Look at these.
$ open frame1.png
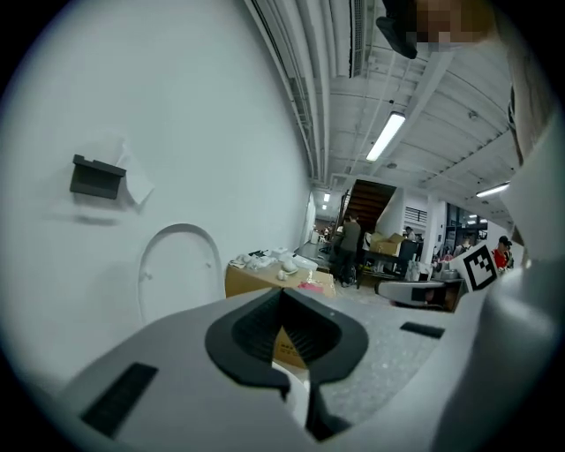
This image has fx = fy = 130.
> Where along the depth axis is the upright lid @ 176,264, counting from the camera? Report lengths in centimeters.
about 40 cm
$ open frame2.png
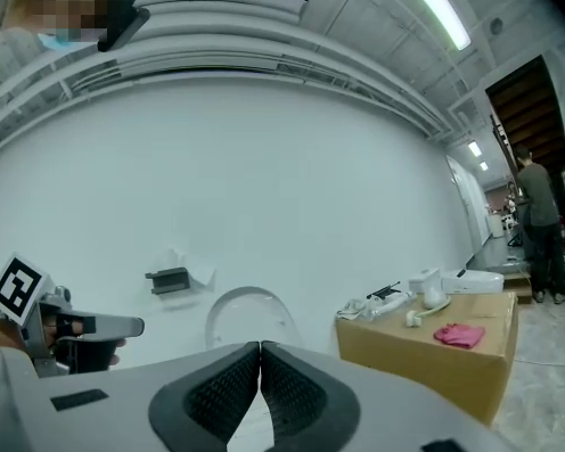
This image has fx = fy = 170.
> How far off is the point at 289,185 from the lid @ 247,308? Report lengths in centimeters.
about 74 cm
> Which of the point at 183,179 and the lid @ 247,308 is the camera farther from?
the point at 183,179
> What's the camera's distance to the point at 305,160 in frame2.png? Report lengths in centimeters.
about 115 cm
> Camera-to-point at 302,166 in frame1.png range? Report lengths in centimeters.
about 255 cm
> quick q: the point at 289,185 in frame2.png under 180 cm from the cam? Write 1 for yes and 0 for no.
1
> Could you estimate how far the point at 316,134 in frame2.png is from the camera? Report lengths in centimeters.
about 128 cm
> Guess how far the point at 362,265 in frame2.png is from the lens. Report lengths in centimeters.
about 108 cm
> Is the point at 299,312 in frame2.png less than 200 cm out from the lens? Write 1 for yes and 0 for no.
1
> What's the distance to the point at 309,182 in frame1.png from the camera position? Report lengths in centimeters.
about 355 cm
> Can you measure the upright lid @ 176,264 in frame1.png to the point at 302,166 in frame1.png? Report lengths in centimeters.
about 265 cm
